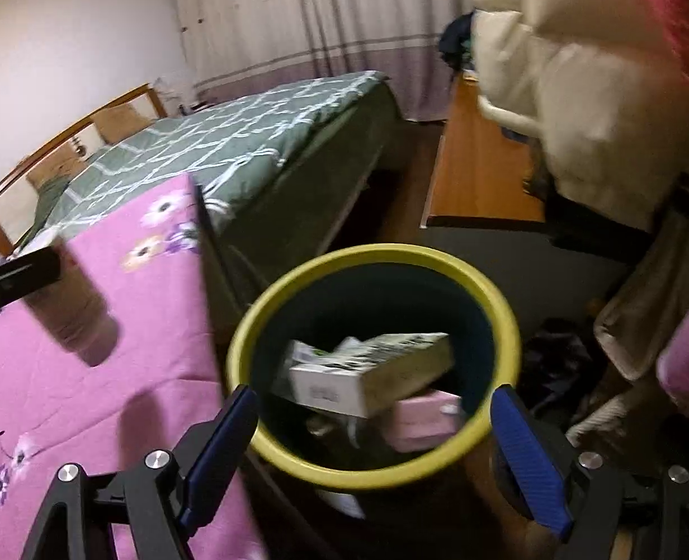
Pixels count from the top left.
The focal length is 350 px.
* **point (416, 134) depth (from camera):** 2518 millimeters
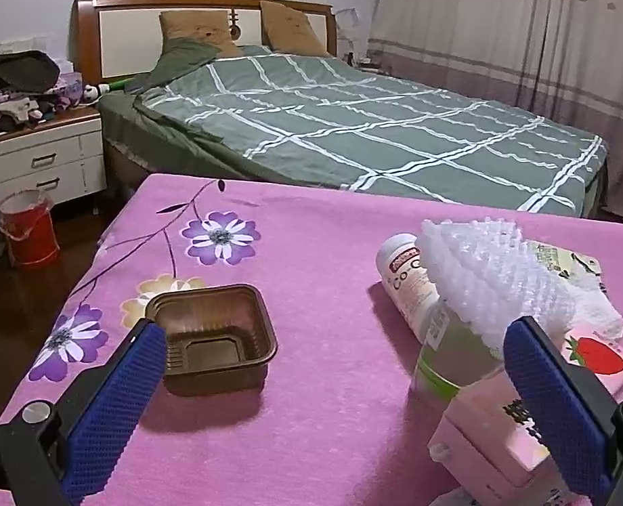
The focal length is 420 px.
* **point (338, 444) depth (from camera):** 197 millimeters
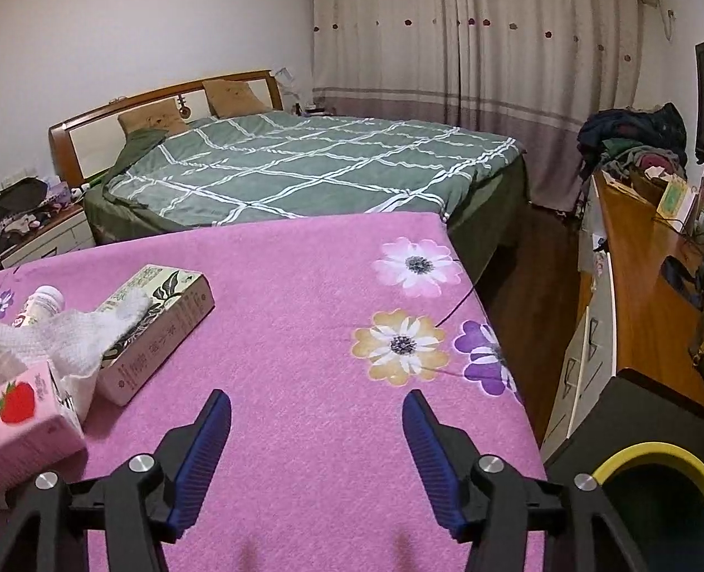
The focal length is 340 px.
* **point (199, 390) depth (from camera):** 195 millimeters
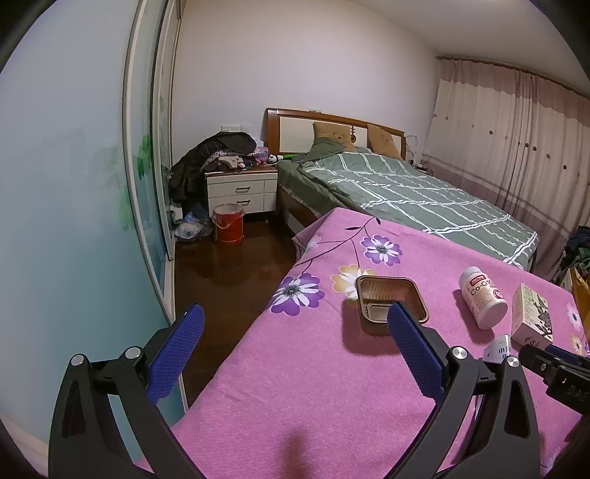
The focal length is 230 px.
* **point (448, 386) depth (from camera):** 49 millimeters
